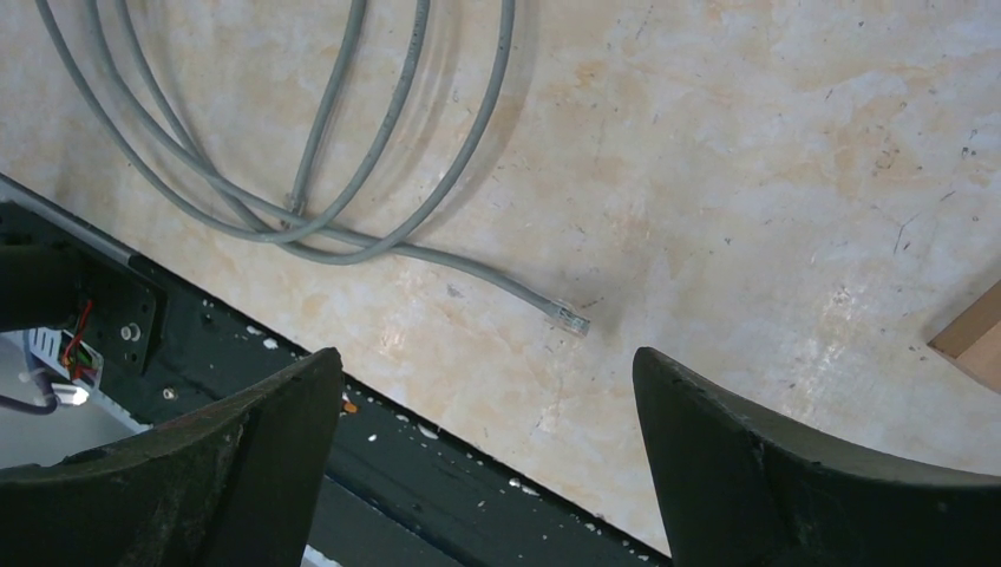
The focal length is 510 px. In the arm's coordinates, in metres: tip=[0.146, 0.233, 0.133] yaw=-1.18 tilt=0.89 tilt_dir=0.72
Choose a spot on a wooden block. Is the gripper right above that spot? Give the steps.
Wooden block: at (968, 343)
Where the gripper would land: (579, 317)
Gap right in the image ≈ 0.152 m
Gap up in the image ≈ -0.002 m
Image right, in the arm's axes = (cos(yaw), sin(yaw)) = (cos(-1.18), sin(-1.18)) = (0.381, -0.925)
Image up, in the arm's axes = (-sin(yaw), cos(yaw)) = (0.925, 0.381)
Move = gap right × image right + gap up × image up = 0.152 × (0.381, -0.925) + (-0.002) × (0.925, 0.381) = (0.056, -0.141) m
Goal = tip + move = (0.146, 0.233) + (0.056, -0.141) = (0.202, 0.092) m
Length of the move = √(0.056² + (-0.141)²) = 0.152 m
Lined up (within 0.02 m)? 0.152 ≥ 0.02, so no
